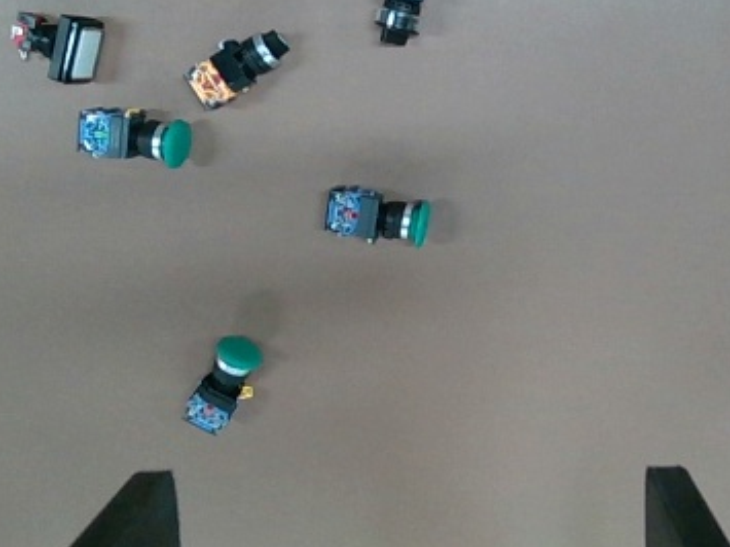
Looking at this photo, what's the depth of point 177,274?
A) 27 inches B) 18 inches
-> A)
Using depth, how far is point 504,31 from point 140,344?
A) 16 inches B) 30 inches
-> A)
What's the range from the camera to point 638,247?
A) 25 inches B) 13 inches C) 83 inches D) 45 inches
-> A)
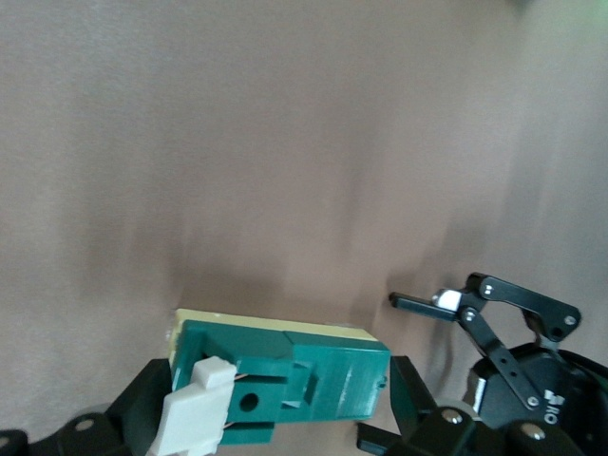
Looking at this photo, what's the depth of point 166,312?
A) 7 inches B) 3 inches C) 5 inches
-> A)
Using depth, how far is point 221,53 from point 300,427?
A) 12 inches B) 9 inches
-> B)
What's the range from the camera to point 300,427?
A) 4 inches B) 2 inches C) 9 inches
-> C)
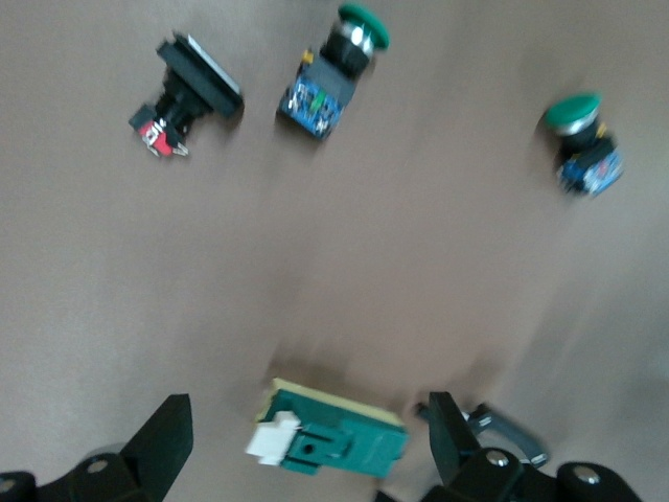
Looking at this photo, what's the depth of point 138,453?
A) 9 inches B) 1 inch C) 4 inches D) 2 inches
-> C)
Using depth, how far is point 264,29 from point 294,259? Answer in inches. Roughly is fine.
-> 6 inches
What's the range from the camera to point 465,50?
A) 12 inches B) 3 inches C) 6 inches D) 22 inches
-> A)
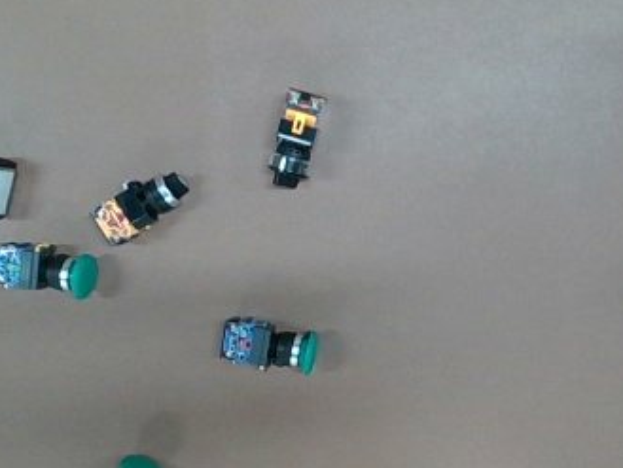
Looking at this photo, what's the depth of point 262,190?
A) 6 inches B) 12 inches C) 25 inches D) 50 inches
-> C)
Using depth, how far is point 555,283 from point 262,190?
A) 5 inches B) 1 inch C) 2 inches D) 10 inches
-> D)
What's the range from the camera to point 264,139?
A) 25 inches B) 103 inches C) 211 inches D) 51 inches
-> A)
